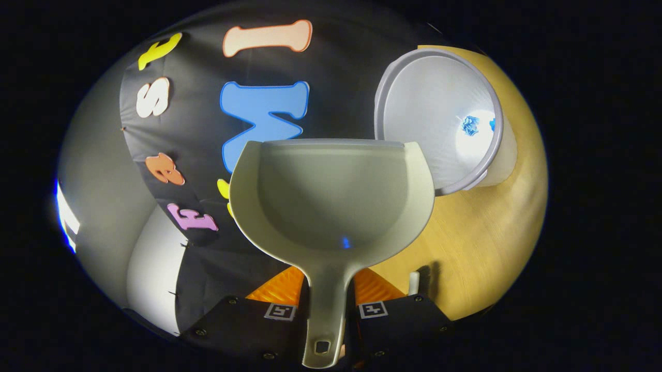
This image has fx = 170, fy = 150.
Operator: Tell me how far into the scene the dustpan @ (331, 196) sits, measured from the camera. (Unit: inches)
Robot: around 6.4 inches
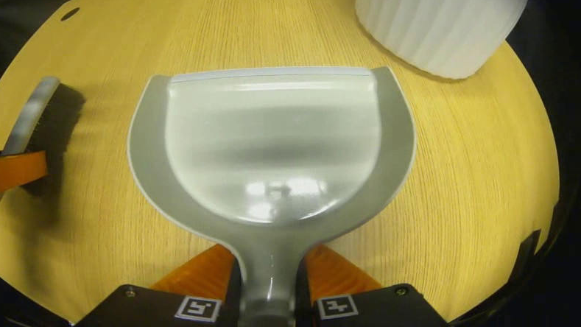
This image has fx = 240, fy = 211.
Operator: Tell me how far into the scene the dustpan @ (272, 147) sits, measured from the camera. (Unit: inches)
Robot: around 6.3 inches
